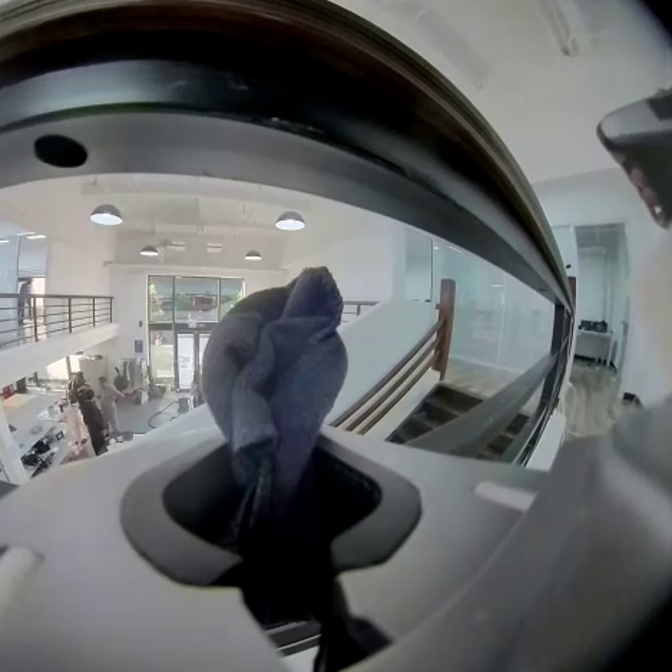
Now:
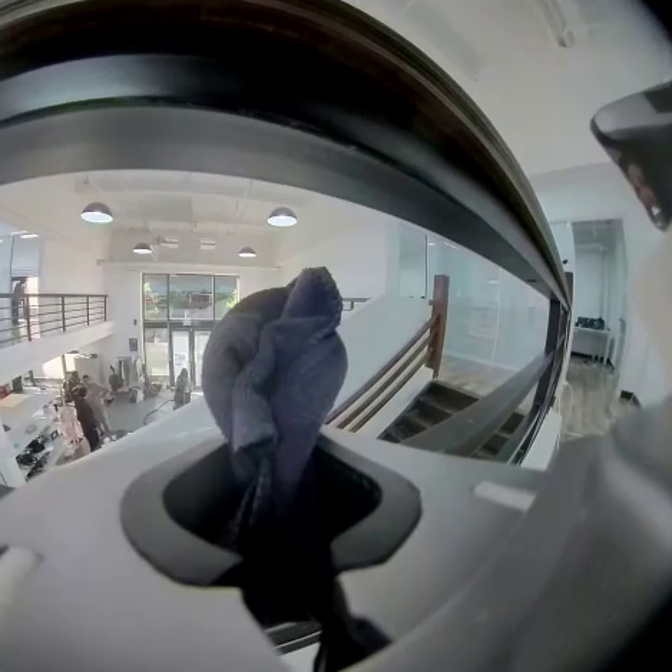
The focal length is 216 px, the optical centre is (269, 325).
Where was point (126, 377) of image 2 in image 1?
[131, 379]
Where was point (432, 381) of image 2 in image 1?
[438, 384]
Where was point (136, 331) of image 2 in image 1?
[142, 333]
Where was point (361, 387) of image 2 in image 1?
[370, 390]
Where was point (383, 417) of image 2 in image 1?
[391, 419]
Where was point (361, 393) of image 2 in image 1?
[370, 396]
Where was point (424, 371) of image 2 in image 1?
[431, 374]
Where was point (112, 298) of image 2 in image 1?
[117, 300]
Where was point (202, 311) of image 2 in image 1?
[206, 313]
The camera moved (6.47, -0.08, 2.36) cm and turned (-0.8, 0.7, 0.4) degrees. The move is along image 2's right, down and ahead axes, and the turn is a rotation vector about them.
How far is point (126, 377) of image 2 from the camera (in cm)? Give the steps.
In image 1: (131, 379)
Lens distortion: too large to triangulate
Depth ≈ 496.4 cm
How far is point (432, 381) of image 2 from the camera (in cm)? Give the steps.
In image 1: (438, 384)
Lens distortion: too large to triangulate
Depth ≈ 168.4 cm
